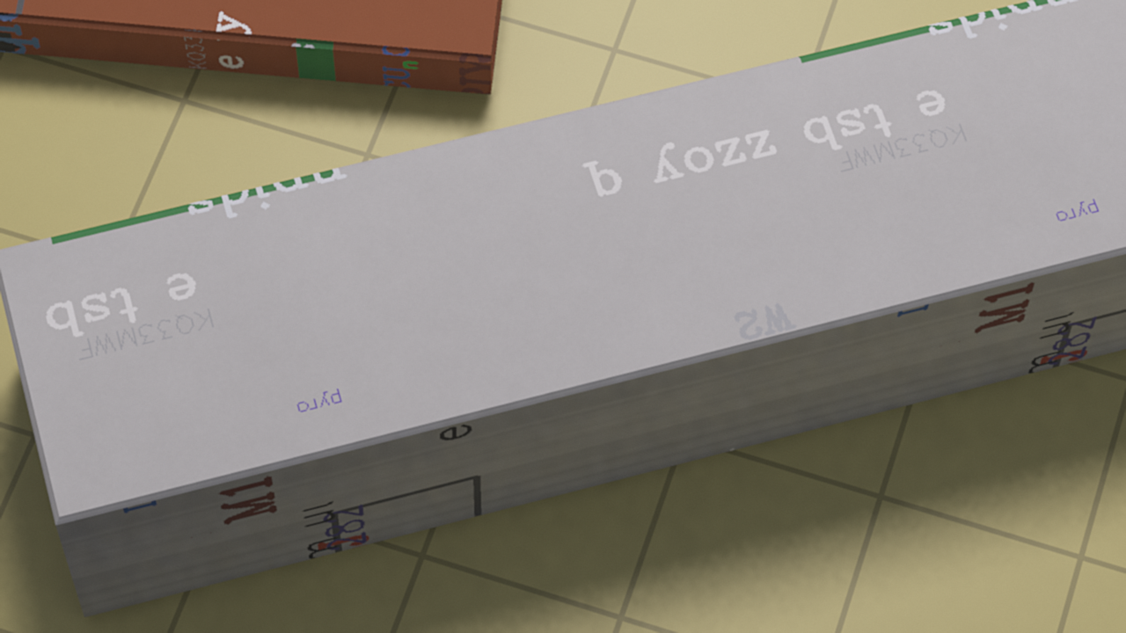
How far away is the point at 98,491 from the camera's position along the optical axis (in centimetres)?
48.0

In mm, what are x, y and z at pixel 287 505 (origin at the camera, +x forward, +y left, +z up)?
(495, 41, -28)

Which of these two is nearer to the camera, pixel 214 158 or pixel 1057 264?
pixel 1057 264

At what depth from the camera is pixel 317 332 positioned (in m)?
0.492

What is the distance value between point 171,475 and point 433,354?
4.3cm

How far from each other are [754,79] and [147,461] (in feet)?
0.365

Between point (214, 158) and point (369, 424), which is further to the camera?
point (214, 158)

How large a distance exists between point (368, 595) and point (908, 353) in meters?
0.091

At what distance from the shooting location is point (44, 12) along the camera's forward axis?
54.7 cm

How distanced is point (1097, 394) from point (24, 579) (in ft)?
0.564

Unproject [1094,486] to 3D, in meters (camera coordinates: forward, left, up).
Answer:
(0.523, -0.084, -0.027)

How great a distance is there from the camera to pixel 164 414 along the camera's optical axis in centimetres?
48.6

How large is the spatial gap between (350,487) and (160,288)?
4.1 centimetres

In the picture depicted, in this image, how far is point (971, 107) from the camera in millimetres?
511

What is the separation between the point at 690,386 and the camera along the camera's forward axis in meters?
0.499

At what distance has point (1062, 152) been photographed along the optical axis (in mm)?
508

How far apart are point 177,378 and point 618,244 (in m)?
0.069

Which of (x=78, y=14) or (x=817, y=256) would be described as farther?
(x=78, y=14)

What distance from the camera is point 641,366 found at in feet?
1.609

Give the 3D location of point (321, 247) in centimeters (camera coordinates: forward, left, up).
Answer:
(49.9, 3.6, 1.0)

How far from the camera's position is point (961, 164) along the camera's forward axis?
507 mm
